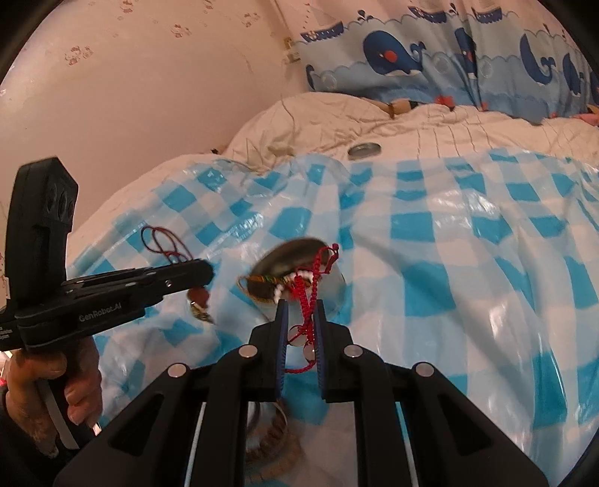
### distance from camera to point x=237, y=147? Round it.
around 70 centimeters

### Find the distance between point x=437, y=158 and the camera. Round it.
around 43 centimeters

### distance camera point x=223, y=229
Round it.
around 47 centimeters

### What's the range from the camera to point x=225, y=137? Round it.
around 89 centimeters

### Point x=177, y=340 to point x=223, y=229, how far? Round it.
around 27 centimeters

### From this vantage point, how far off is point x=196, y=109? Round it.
around 76 centimeters

